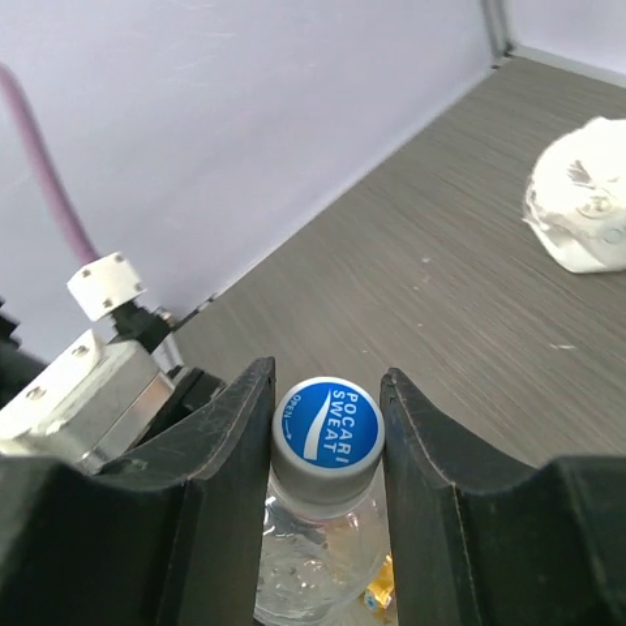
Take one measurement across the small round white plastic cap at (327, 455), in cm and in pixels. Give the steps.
True size ~ 3.2 cm
Edge pixels: (326, 505), (330, 377)
Size in pixels = sqrt((330 - 326)**2 + (505 - 377)**2) = 128 px
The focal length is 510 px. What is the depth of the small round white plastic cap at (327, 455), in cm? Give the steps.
Depth = focal length * true size / size in pixels = 510 * 3.2 / 128 = 12.8 cm
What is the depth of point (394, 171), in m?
0.774
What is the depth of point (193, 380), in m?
0.236
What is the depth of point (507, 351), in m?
0.533
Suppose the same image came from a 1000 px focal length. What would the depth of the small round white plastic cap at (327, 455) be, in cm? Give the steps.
Depth = focal length * true size / size in pixels = 1000 * 3.2 / 128 = 25.0 cm
